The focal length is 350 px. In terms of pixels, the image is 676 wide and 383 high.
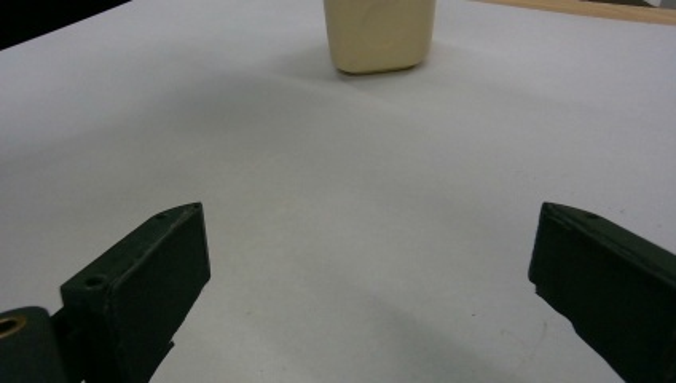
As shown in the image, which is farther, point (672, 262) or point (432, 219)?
point (432, 219)

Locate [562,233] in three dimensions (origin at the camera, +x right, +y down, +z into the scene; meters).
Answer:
(0.053, 0.010, 0.081)

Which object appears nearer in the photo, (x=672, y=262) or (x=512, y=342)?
(x=672, y=262)

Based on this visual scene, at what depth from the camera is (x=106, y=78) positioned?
0.339 m

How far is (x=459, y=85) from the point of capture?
263 mm

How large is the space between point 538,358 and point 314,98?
21.8 centimetres

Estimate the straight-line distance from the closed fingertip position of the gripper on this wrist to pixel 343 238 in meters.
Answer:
0.068

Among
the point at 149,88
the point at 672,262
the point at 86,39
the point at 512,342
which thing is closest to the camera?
the point at 672,262

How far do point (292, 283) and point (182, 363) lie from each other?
0.056m

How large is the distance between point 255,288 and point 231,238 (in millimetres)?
35

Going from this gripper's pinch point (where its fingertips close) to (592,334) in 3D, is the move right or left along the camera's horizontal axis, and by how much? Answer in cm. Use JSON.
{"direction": "right", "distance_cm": 4.7}

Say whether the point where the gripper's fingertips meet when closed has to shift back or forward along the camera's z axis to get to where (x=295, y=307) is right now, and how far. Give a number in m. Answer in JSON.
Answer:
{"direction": "forward", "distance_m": 0.043}

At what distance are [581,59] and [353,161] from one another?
208 millimetres

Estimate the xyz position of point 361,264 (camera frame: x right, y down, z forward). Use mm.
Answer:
(11, 35, 167)

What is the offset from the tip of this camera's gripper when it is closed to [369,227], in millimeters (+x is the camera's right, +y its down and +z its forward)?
(8, 12, 69)

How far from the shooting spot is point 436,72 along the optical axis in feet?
0.916

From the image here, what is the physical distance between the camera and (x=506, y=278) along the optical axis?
15.4 centimetres

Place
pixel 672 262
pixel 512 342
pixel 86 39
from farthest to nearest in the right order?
pixel 86 39
pixel 512 342
pixel 672 262

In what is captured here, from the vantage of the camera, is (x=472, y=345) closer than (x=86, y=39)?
Yes

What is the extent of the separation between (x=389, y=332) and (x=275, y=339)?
0.048 m

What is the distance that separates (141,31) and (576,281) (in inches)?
19.58

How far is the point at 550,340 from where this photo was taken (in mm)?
134

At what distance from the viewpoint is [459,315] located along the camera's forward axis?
14.5cm

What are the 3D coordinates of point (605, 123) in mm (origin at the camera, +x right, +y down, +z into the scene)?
(169, -43, 217)

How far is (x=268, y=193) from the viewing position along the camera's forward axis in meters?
0.206

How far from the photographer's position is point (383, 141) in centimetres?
22.8

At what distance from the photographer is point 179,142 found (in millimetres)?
251
